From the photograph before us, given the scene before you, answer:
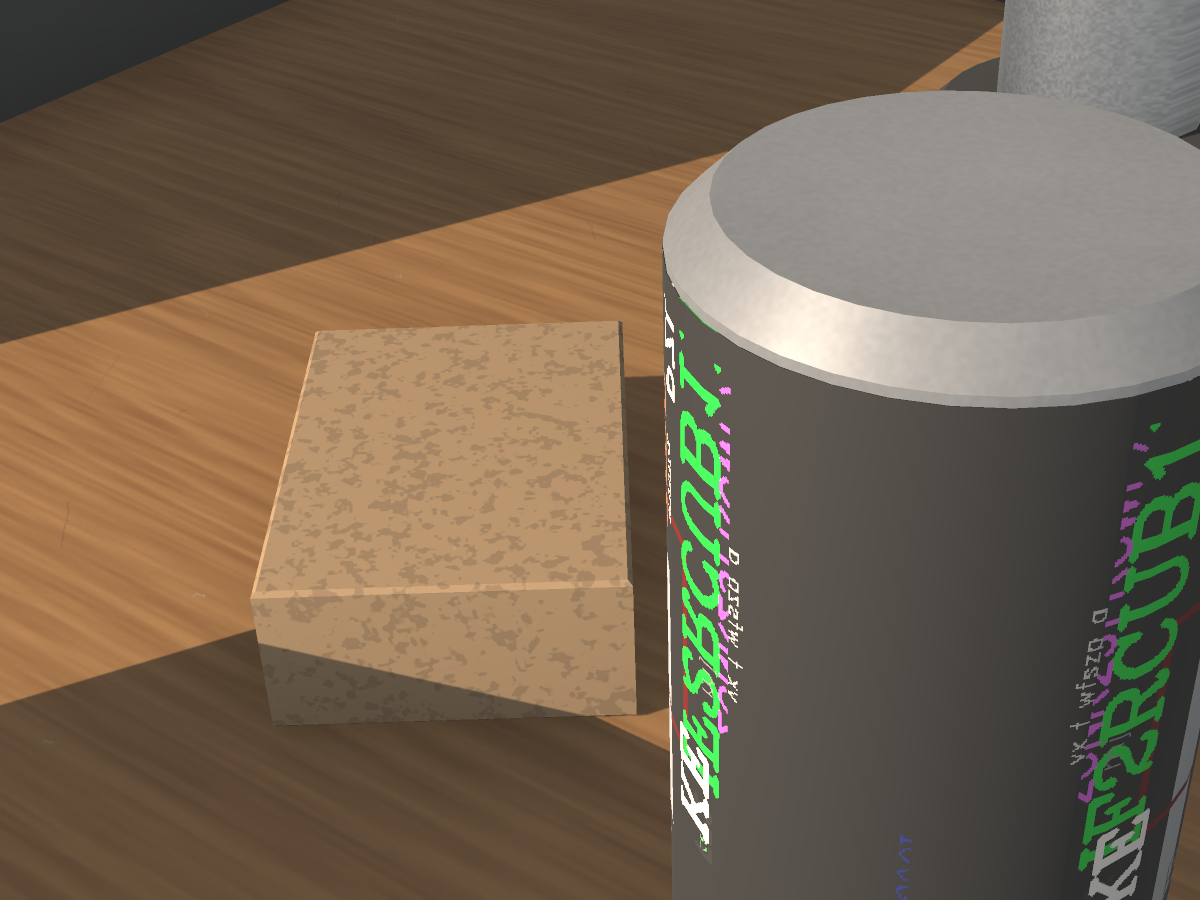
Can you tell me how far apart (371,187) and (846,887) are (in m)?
0.336

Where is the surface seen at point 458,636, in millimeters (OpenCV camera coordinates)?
(-23, 30, 287)

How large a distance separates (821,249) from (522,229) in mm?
308

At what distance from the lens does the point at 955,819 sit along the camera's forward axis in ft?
0.516

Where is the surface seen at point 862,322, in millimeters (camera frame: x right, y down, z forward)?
(20, -10, 137)

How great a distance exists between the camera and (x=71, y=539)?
34.4 centimetres

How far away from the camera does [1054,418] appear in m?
0.134

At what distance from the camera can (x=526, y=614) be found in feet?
0.933

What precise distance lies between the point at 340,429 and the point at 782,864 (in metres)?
0.171

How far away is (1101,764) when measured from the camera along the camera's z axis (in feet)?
0.514

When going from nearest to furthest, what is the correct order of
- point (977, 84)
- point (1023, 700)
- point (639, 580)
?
point (1023, 700) < point (639, 580) < point (977, 84)

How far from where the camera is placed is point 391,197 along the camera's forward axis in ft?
1.529

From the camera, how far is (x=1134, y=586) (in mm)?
146

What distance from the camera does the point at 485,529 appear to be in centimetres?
29.4

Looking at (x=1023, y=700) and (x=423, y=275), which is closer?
(x=1023, y=700)

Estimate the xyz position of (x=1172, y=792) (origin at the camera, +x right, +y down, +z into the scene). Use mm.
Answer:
(54, 32, 168)

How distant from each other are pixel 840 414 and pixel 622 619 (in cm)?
15.1

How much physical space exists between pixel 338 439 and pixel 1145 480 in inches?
7.86

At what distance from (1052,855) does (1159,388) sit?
0.049 metres

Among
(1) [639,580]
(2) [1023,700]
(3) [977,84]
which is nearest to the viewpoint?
(2) [1023,700]

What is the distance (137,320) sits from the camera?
0.416 m
